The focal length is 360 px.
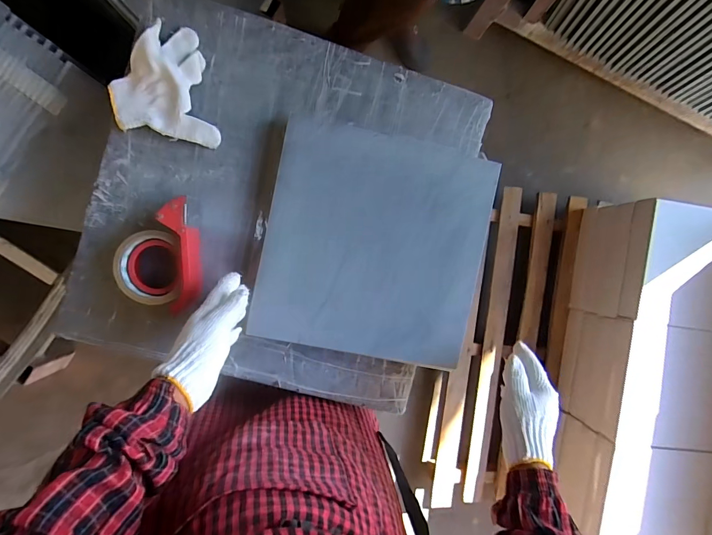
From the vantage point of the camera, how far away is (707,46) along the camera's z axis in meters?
0.933

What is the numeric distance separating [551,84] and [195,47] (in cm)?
119.9

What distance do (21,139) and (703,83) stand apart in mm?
1678

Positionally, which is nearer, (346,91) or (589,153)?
(346,91)

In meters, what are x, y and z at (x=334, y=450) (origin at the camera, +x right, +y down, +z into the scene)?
(-0.026, 0.222, 0.441)

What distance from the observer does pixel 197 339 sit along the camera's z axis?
0.349m

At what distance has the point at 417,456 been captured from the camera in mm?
1211

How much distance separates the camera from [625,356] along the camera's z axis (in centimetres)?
92.0

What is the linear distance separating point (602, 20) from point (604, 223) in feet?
1.762

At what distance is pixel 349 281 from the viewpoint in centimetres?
50.5

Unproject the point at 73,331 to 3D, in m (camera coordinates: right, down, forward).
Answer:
(-0.383, 0.087, 0.492)

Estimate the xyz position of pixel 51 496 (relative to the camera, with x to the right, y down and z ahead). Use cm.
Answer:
(-20.5, 15.4, 24.4)

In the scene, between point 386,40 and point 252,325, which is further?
point 386,40

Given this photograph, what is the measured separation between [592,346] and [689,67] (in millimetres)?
828

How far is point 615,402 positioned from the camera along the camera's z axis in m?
0.937

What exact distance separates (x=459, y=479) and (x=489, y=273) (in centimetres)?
63.8

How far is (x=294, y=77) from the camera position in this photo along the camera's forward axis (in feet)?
1.675

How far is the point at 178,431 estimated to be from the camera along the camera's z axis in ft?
1.005

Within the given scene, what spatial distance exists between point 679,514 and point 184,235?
4.463 feet

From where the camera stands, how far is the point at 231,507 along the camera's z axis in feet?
1.003

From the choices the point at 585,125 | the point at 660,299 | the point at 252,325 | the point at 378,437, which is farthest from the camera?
the point at 585,125

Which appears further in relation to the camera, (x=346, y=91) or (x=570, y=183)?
(x=570, y=183)

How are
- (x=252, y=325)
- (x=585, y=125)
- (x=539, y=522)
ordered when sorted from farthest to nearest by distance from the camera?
(x=585, y=125), (x=252, y=325), (x=539, y=522)
